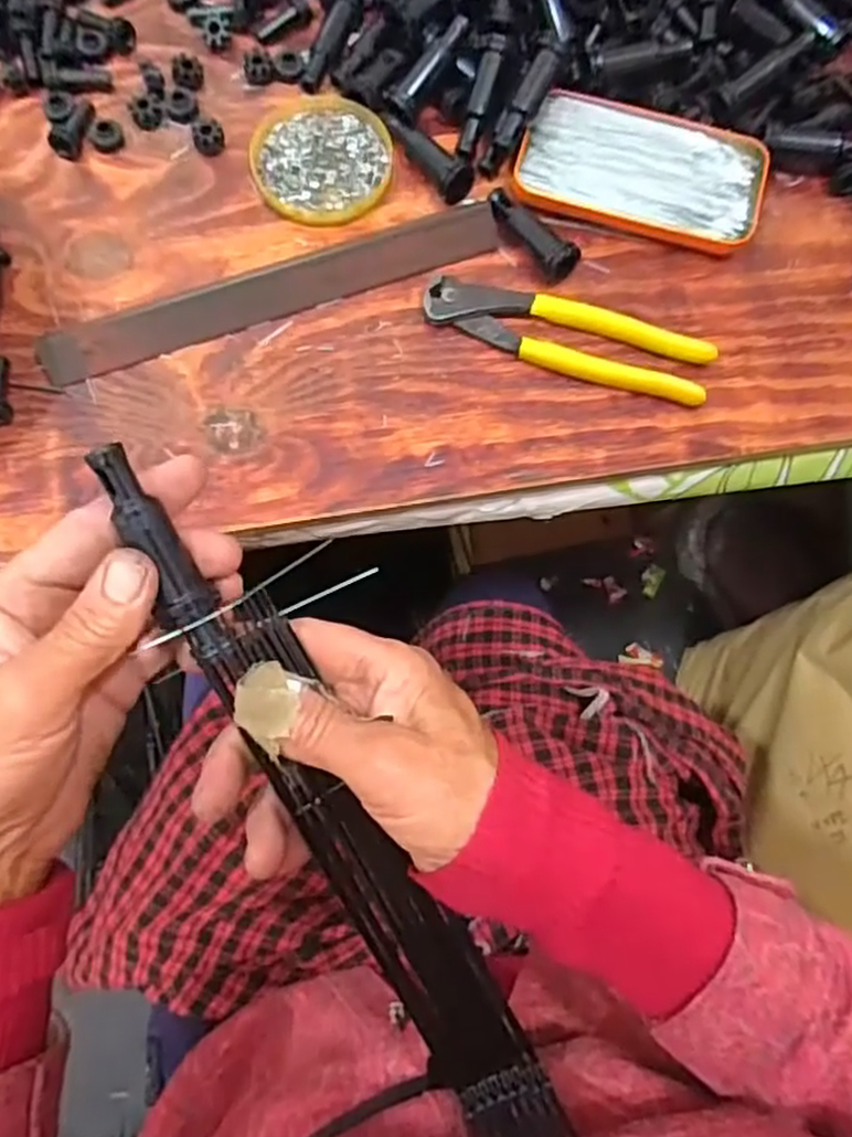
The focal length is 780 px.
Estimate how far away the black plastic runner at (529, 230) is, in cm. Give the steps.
Edge pixels: (491, 192), (571, 273)
True size across the line of sight ≈ 6.6 cm
Apparent size = √((571 - 491)² + (273 - 192)²) = 114 px
Depth = focal length · true size / apparent size = 780 · 6.6 / 114 = 45.2 cm
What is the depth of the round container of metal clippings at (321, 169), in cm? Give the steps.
Edge pixels: (248, 158), (393, 158)
True size across the line of sight ≈ 8.9 cm
Apparent size = 393 - 248 = 145 px
Depth = focal length · true size / apparent size = 780 · 8.9 / 145 = 47.9 cm
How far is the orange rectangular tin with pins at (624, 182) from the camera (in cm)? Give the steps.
Edge pixels: (522, 140), (762, 202)
True size across the line of sight ≈ 14.9 cm
Apparent size = √((762 - 522)² + (202 - 140)²) = 248 px
Depth = focal length · true size / apparent size = 780 · 14.9 / 248 = 46.9 cm
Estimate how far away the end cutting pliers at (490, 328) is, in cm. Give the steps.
Edge pixels: (422, 310), (702, 386)
True size across the line of sight ≈ 16.6 cm
Apparent size = √((702 - 422)² + (386 - 310)²) = 290 px
Depth = focal length · true size / apparent size = 780 · 16.6 / 290 = 44.6 cm
